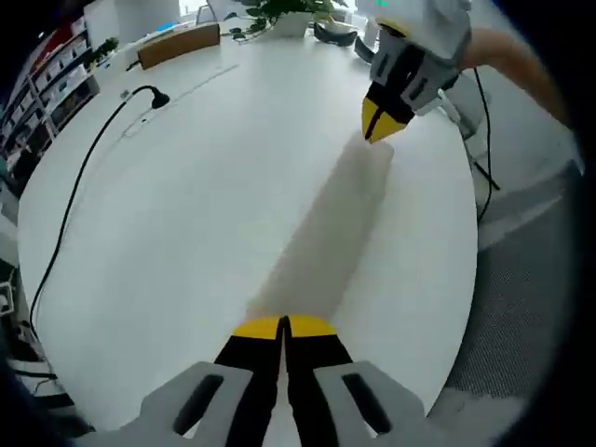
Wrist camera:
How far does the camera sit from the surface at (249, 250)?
About 0.173 metres.

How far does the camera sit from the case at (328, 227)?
About 0.187 metres.

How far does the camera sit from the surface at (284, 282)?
About 0.164 metres.

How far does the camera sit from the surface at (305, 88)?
About 0.297 metres.

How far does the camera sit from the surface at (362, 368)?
About 0.055 metres.

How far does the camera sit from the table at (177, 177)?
About 0.198 metres.

